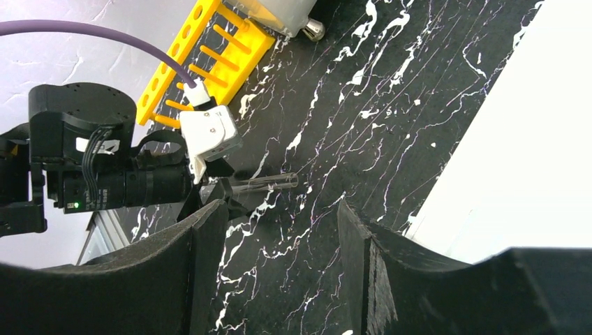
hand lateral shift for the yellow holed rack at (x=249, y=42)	59 mm to the left.
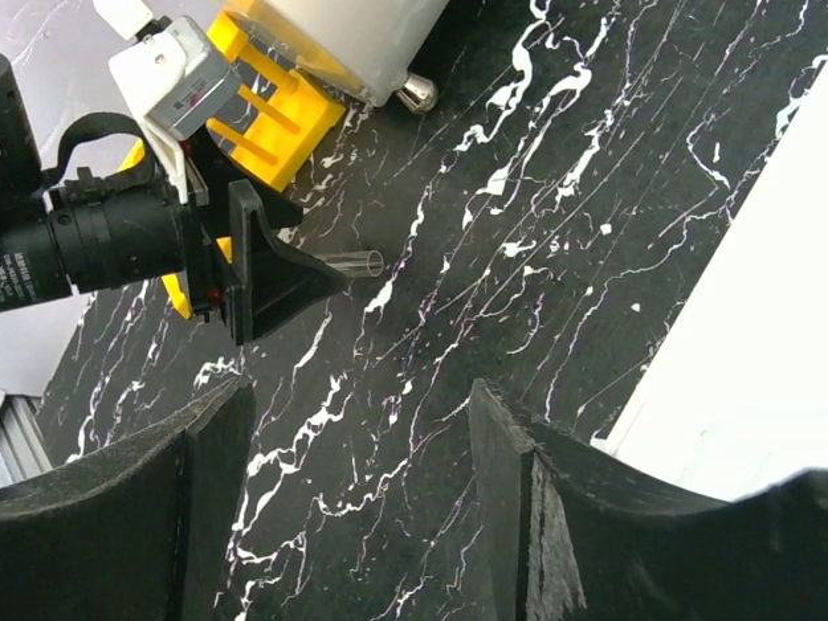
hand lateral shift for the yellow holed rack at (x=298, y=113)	61 mm to the left.
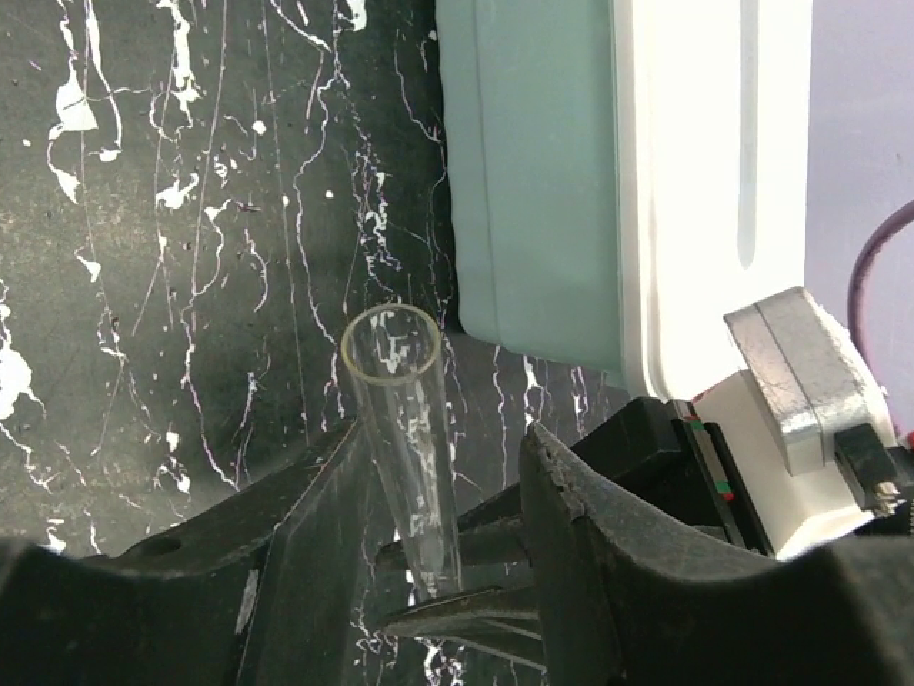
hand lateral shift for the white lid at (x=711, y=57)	126 mm to the right.
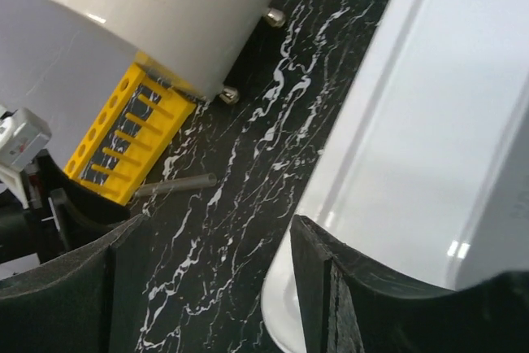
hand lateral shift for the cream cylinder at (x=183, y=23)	47 mm to the left.
